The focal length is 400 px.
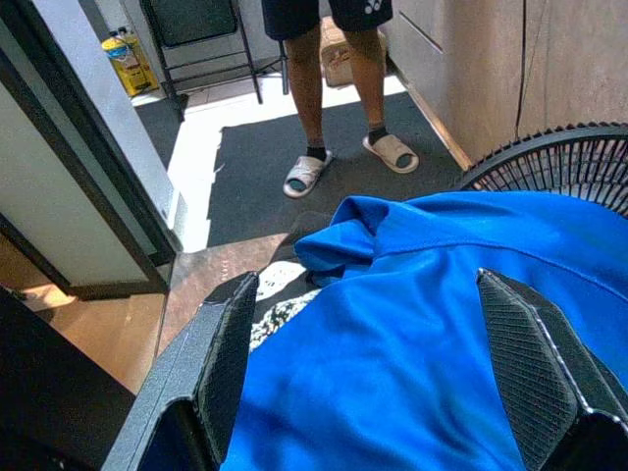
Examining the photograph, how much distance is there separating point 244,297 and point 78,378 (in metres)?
0.371

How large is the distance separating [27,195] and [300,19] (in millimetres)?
763

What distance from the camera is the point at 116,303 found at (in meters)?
1.061

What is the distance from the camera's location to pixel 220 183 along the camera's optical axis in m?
1.349

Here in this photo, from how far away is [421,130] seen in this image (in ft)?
4.610

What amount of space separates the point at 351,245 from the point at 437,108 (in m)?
1.205

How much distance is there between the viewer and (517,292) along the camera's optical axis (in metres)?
0.093

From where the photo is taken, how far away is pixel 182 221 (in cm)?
119.3

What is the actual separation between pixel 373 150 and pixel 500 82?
1.594 feet

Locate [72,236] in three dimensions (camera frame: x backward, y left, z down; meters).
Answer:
(-0.924, 0.571, 0.002)

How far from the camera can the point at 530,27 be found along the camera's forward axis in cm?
77.4

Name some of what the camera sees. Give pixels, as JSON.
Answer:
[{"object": "blue shirt", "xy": [412, 353]}]

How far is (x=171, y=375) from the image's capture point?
7.2cm

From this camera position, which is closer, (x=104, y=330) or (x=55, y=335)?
(x=55, y=335)

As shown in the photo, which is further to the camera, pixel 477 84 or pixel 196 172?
pixel 196 172

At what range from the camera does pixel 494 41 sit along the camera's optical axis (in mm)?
905

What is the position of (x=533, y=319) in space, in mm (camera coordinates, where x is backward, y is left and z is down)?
(-84, -46, 18)

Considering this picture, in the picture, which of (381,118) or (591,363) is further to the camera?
(381,118)
